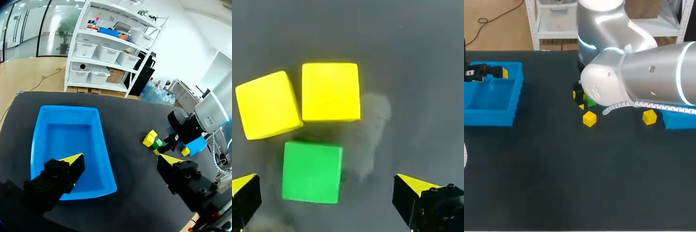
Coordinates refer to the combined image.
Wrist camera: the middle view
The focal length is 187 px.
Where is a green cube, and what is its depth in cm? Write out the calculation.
Position in the image: (312, 171)
Edge pixels: (282, 170), (341, 175)
Size in pixels = sqrt((341 - 282)**2 + (175 - 170)**2) = 59 px
Actual size ~ 2.8 cm
Distance from the camera = focal length * actual size / size in pixels = 187 * 2.8 / 59 = 8.9 cm
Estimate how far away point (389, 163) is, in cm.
11.4
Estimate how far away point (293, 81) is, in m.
0.117
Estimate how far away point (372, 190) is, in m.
0.112
